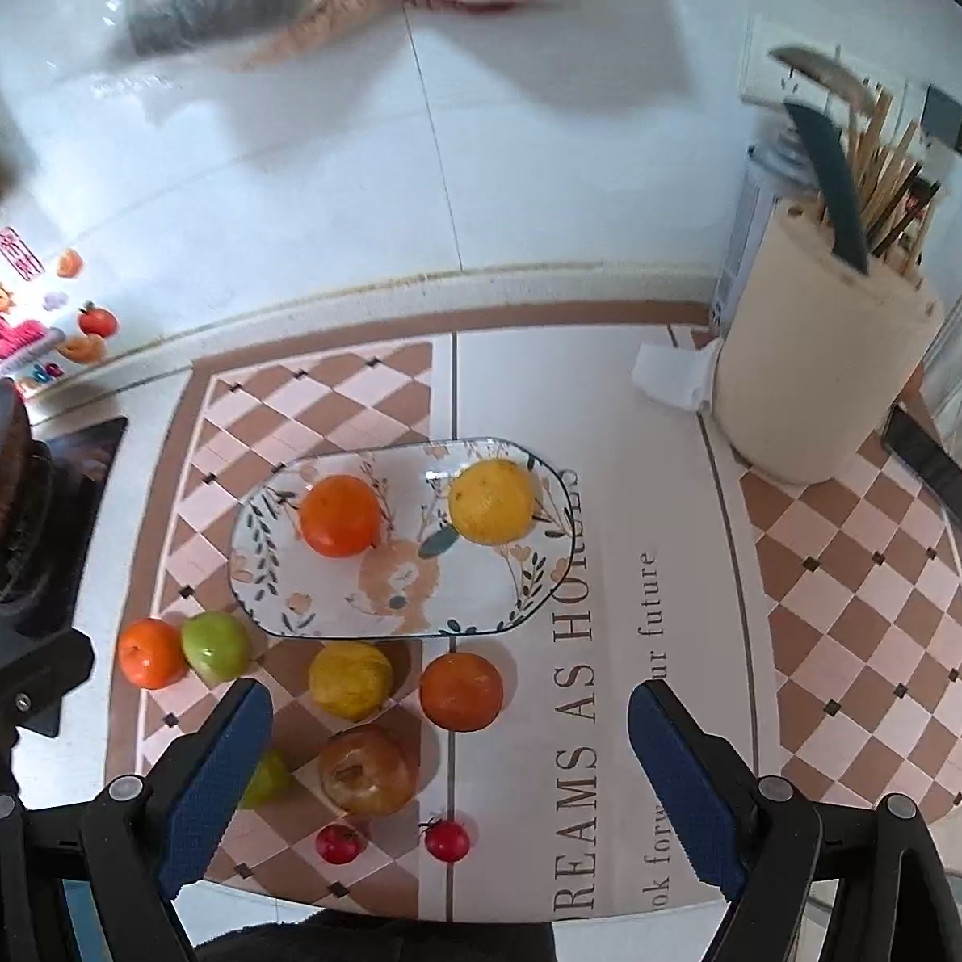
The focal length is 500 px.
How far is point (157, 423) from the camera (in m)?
0.518
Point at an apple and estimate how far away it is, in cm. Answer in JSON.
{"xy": [216, 643], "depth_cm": 35.1}
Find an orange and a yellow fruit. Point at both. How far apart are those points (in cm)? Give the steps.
Orange: at (341, 519), depth ≈ 35.9 cm
Yellow fruit: at (350, 676), depth ≈ 31.6 cm
Difference across the image ≈ 10.6 cm
Depth difference = 35.9 - 31.6 = 4.3 cm
Distance = sqrt(difference across the image^2 + depth difference^2) = sqrt(10.6^2 + 4.3^2) = 11.4 cm
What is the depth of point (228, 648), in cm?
35.4
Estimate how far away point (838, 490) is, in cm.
35.4
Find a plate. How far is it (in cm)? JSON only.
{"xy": [426, 581], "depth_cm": 38.1}
